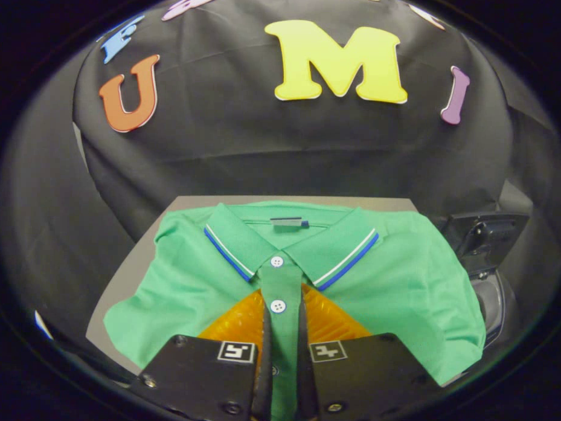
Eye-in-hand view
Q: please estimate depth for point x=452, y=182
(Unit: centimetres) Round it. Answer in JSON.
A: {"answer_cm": 58}
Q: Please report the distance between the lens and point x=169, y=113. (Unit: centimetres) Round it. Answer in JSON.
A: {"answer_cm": 44}
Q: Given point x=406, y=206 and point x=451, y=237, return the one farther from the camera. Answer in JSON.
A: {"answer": "point x=451, y=237"}
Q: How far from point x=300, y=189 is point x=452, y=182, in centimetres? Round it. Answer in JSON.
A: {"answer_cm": 68}
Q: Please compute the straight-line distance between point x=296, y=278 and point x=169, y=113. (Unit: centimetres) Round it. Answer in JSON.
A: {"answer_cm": 60}
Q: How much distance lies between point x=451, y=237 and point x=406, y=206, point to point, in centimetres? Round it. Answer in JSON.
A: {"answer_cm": 81}
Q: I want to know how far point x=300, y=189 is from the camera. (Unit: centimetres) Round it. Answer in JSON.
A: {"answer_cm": 63}
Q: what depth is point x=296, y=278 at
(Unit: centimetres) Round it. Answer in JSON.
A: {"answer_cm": 14}
